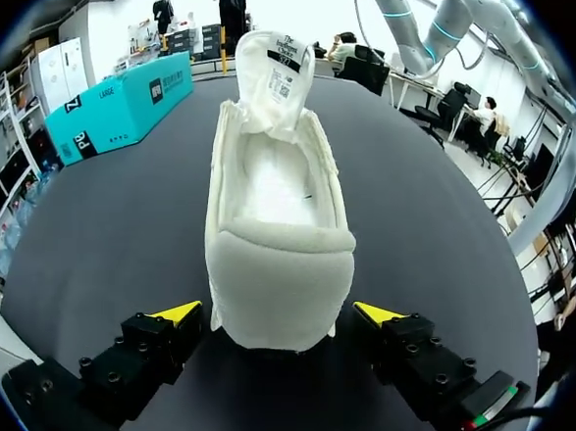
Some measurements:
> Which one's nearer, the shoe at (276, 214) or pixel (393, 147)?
shoe at (276, 214)
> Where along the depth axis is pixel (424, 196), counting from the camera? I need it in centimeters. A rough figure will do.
26
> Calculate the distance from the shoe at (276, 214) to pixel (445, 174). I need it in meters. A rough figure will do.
0.35
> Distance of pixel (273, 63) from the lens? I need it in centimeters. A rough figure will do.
13
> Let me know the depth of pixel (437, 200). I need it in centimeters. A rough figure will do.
26
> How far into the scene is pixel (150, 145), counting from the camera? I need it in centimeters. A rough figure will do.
31
